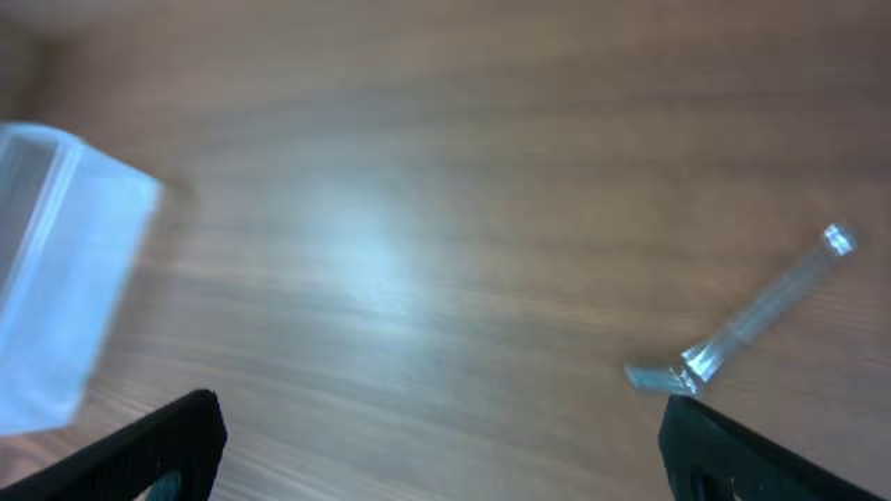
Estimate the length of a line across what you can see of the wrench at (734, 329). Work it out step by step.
Real size: about 13.7 cm
Edge pixels: (646, 390), (857, 245)
Size in pixels = sqrt((857 - 646)^2 + (390 - 245)^2) = 256 px
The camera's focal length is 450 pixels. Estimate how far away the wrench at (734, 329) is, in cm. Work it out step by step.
Depth = focal length * real size / size in pixels = 450 * 13.7 / 256 = 24.1 cm
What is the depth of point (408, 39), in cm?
41.9
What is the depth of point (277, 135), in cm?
46.1
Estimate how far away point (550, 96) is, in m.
0.342
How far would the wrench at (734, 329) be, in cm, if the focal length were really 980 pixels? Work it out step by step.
Depth = focal length * real size / size in pixels = 980 * 13.7 / 256 = 52.4 cm
